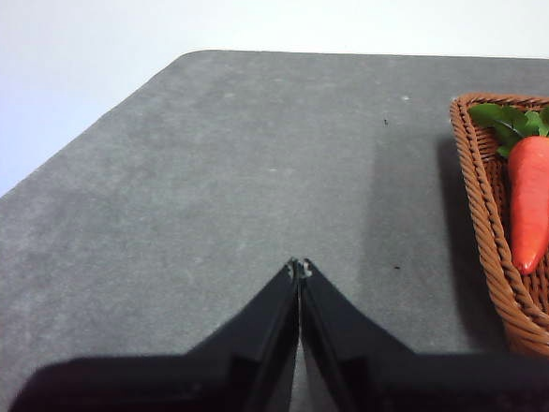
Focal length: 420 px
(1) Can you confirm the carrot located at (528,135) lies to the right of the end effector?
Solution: Yes
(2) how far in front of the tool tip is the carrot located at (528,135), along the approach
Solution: 25.0 cm
